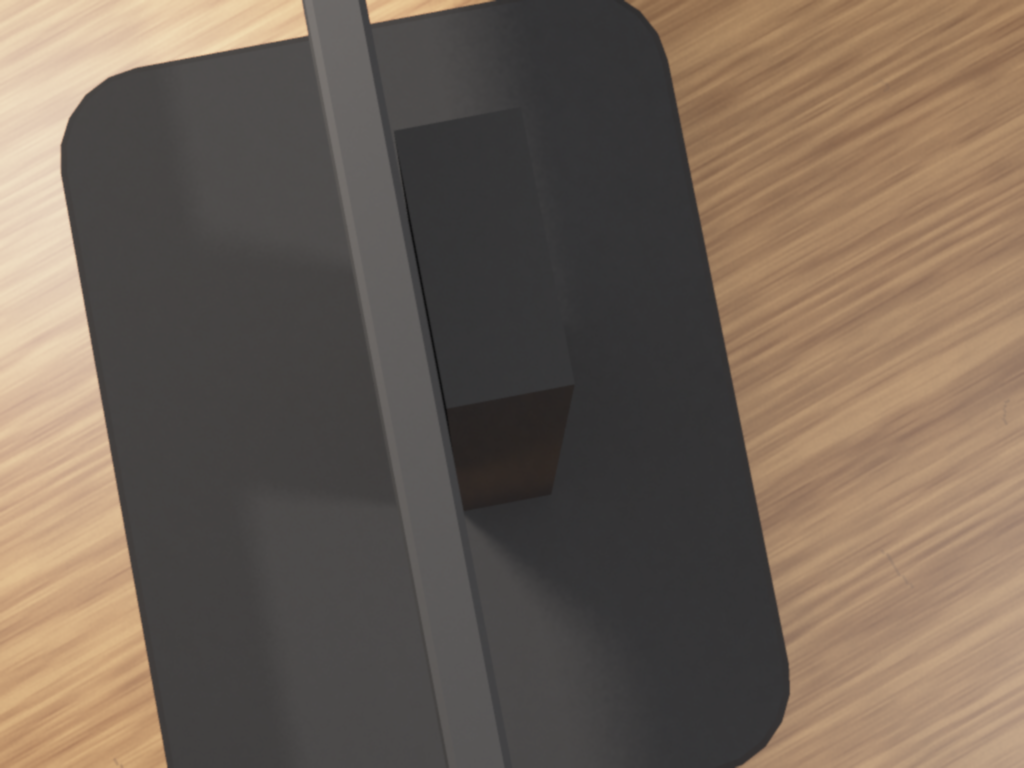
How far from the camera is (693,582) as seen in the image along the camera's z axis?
91.4 centimetres

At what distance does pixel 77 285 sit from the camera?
932mm

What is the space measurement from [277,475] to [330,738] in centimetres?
7.2

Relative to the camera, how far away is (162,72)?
928 millimetres

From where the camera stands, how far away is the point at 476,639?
43.7cm

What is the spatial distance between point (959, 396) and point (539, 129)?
137 mm

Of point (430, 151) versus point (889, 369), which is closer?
point (430, 151)

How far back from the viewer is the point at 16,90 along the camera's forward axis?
938 mm

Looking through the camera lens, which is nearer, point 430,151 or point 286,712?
point 430,151

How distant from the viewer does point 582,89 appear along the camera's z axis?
0.93 metres

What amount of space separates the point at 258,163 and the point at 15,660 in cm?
15.1

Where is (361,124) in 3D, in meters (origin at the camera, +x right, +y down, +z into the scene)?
(-0.020, -0.034, 0.444)

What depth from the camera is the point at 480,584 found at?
91.3cm

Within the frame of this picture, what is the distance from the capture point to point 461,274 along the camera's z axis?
0.65 metres

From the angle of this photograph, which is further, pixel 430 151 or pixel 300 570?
pixel 300 570

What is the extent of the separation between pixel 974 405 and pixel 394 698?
17.8 centimetres

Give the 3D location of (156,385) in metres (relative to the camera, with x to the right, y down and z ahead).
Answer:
(-0.097, 0.000, 0.919)

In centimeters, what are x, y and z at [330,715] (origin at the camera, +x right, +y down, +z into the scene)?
(-4.9, 8.9, 90.9)

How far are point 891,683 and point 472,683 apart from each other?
1.636ft

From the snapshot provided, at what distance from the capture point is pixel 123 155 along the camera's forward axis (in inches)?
36.45

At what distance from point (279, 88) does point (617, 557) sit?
159 mm
